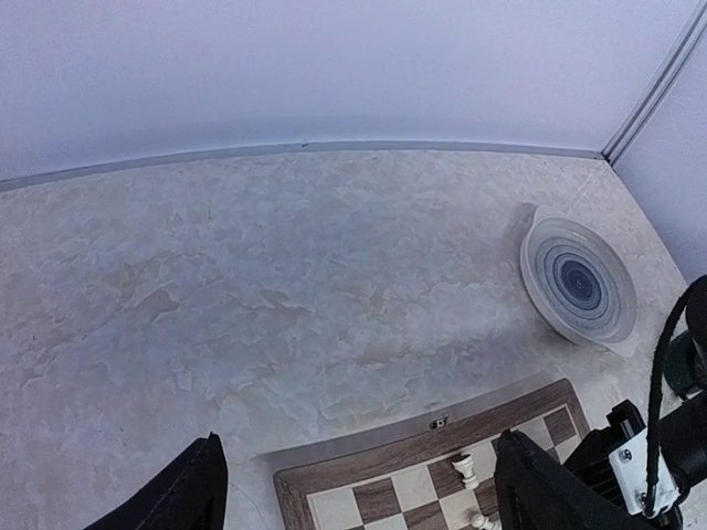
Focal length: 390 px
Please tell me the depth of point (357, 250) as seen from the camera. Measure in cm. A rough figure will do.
Around 41 centimeters.
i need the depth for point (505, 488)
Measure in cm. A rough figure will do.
Around 8 centimeters.
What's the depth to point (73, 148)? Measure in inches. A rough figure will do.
Around 16 inches.
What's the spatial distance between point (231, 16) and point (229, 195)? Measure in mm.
Around 200 millimeters.
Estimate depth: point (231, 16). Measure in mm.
Around 338 millimeters.
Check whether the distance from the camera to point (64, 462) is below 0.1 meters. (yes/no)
No.
